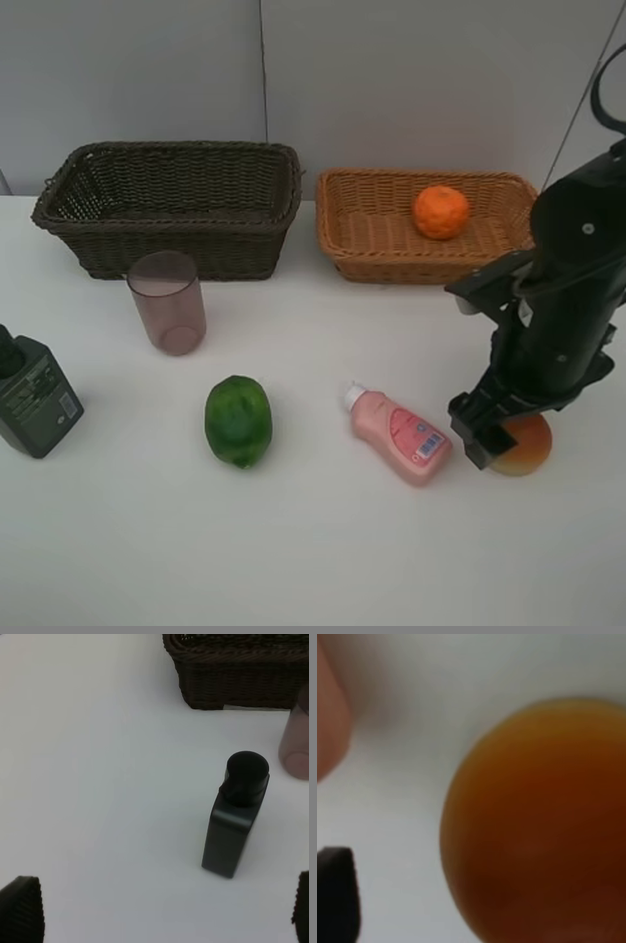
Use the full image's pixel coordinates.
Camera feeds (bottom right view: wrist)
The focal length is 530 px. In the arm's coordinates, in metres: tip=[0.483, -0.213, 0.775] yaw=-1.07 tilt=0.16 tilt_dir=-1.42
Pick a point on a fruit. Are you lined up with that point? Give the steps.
Fruit: pixel (580, 819)
Going straight down, the gripper lands at: (564, 871)
Gap right in the image ≈ 0.004 m
Gap up in the image ≈ 0.010 m
Image right, in the arm's axes = (cos(yaw), sin(yaw)) = (cos(-1.07), sin(-1.07)) = (0.480, -0.877)
Image up, in the arm's axes = (-sin(yaw), cos(yaw)) = (0.877, 0.480)
Move = gap right × image right + gap up × image up = 0.004 × (0.480, -0.877) + 0.010 × (0.877, 0.480) = (0.011, 0.001) m
Goal = tip + move = (0.483, -0.213) + (0.011, 0.001) = (0.494, -0.212) m
Distance to move = √(0.011² + 0.001²) = 0.011 m
Lined up (within 0.02 m)? 0.011 < 0.02, so yes
